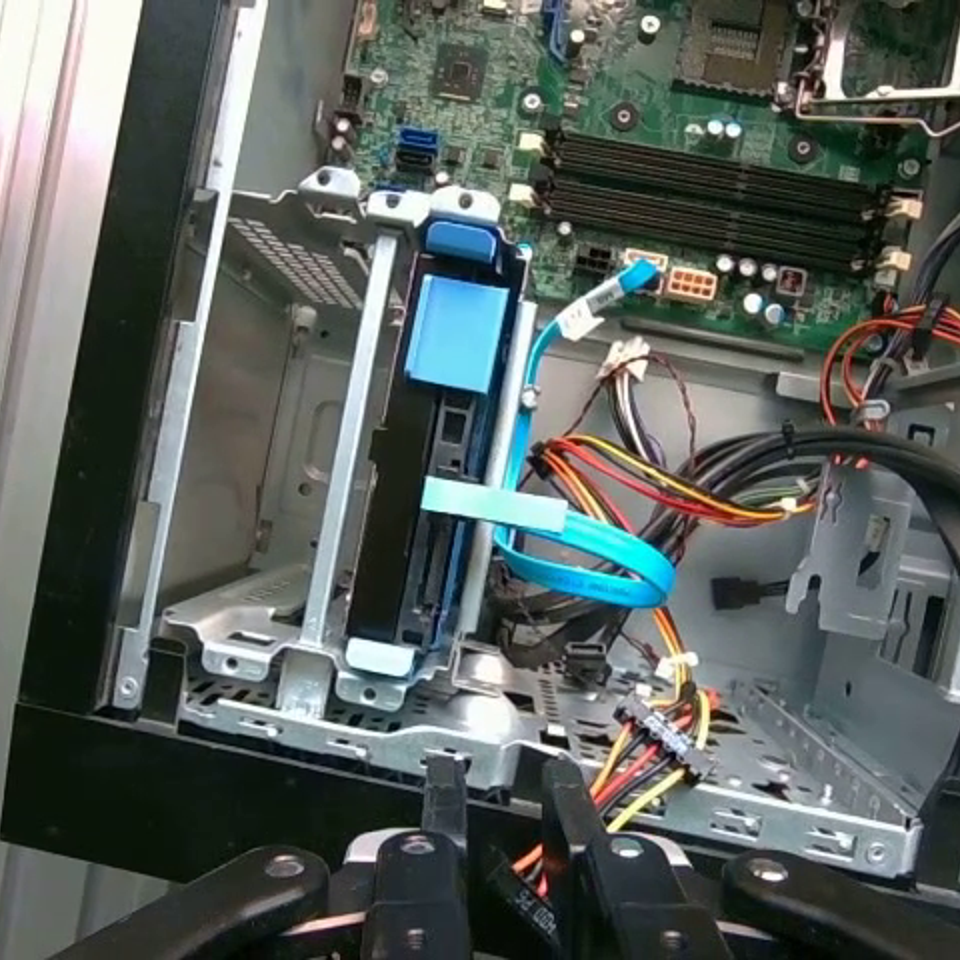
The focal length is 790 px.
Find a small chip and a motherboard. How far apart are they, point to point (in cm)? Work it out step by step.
Small chip: at (459, 65), depth ≈ 33.0 cm
Motherboard: at (633, 131), depth ≈ 32.8 cm
Gap in the image plane ≈ 7.8 cm
Depth gap = 33.0 - 32.8 = 0.2 cm
Straight-line distance = √(gap in the image plane² + depth gap²) = √(7.8² + 0.2²) = 7.8 cm
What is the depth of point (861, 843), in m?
0.180
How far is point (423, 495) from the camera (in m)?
0.199
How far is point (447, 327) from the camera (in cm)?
19.4
